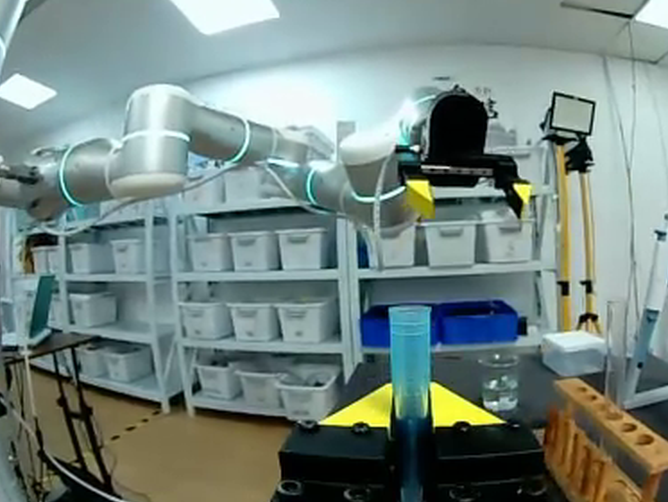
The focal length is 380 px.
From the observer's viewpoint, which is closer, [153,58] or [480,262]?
[480,262]

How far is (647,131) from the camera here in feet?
6.917

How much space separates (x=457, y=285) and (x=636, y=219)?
149.4 cm

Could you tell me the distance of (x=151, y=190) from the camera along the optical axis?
1.885 ft

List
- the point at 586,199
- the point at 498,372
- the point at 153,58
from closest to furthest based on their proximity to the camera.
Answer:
the point at 498,372, the point at 586,199, the point at 153,58

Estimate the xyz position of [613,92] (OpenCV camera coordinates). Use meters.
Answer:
(2.123, -1.288, 2.178)

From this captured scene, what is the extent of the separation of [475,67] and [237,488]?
3047mm

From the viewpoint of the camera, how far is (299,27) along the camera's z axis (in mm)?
2371

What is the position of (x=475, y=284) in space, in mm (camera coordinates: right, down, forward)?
(949, 226, 2421)

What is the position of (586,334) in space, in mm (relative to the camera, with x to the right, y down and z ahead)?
(530, 183, 663)

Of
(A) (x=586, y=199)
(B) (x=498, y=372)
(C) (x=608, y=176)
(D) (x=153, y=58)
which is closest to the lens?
(B) (x=498, y=372)

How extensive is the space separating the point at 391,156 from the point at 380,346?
160.3cm

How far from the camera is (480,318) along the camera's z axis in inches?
72.22

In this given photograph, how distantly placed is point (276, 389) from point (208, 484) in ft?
2.488

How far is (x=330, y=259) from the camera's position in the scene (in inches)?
89.77

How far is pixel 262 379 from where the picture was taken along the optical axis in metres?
2.153

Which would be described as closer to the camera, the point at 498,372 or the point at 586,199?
the point at 498,372

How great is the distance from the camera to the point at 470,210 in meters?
2.258

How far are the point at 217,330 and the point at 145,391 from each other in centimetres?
86.4

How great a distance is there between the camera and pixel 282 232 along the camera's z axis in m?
2.215

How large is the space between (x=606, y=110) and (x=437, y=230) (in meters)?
1.831

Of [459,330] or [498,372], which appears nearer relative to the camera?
[498,372]

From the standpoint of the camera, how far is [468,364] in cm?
80.6
